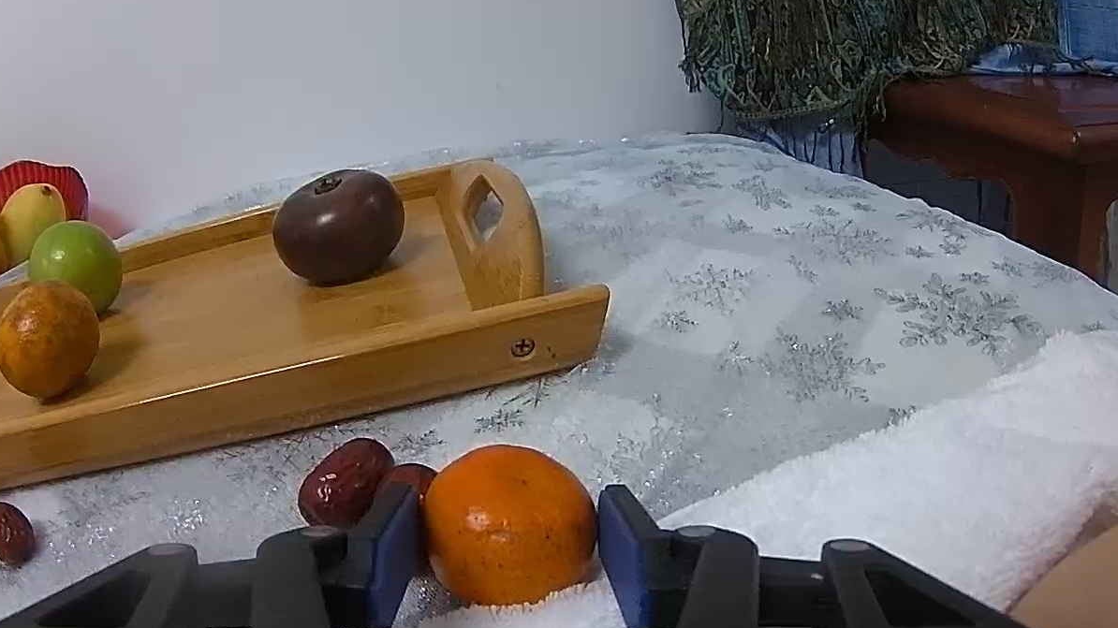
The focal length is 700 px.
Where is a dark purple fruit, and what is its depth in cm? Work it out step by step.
Location: (336, 226)
Endpoints: (275, 249), (402, 207)
Size in the image = sqrt((402 - 275)^2 + (249 - 207)^2) = 134 px
Real size ≈ 6.6 cm
Depth = focal length * real size / size in the image = 700 * 6.6 / 134 = 34.5 cm
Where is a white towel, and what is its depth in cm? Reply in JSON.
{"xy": [997, 479], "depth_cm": 11.9}
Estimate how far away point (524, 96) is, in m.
0.783
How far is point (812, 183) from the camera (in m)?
0.425
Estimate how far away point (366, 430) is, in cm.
23.3
